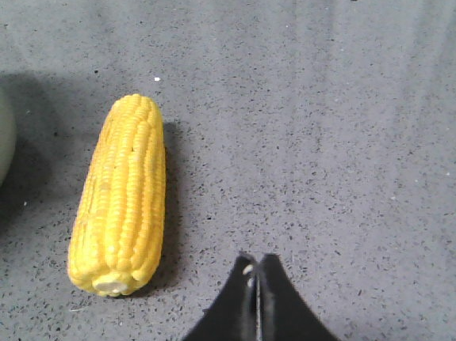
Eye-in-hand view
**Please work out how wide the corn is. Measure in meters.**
Something like 0.05 m.

